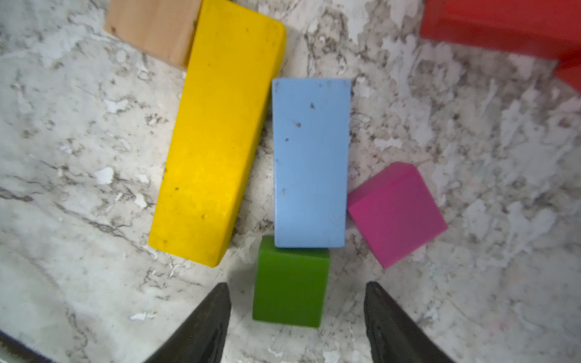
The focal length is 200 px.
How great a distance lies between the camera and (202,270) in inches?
3.93

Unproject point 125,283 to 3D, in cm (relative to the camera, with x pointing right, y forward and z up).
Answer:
(-8.3, 10.0, -4.8)

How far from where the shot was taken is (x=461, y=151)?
0.09m

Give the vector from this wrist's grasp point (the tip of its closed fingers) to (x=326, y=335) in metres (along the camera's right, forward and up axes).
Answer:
(0.017, 0.010, -0.024)

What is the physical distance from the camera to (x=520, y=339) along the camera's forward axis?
0.347 ft

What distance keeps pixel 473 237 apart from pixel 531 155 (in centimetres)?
4.3

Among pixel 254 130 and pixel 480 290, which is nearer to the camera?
pixel 254 130

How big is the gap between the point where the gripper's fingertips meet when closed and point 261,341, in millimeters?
33

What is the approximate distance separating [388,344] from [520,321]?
0.277ft

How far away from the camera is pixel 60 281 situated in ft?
0.33

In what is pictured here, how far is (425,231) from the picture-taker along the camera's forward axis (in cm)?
8.1

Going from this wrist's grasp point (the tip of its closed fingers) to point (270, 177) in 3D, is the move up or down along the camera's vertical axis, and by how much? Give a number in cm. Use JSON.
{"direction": "up", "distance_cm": 5.2}

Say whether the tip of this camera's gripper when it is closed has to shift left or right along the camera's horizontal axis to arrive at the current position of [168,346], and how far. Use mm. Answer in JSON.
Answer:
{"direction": "left", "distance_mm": 39}

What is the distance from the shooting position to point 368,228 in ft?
0.27

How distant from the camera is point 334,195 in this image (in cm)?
8.0

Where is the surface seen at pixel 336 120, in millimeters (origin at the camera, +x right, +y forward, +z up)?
(17, 75, 21)

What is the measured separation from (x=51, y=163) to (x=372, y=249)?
0.15 m

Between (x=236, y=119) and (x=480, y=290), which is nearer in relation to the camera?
(x=236, y=119)

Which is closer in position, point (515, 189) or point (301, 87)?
point (301, 87)

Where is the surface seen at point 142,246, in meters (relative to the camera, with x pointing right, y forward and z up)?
(-0.072, 0.098, -0.030)

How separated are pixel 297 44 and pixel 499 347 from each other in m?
0.17

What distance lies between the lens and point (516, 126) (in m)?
0.09

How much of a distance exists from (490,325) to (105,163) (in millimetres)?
202

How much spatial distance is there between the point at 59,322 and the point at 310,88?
16.2 centimetres

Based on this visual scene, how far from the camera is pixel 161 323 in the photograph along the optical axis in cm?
10.4
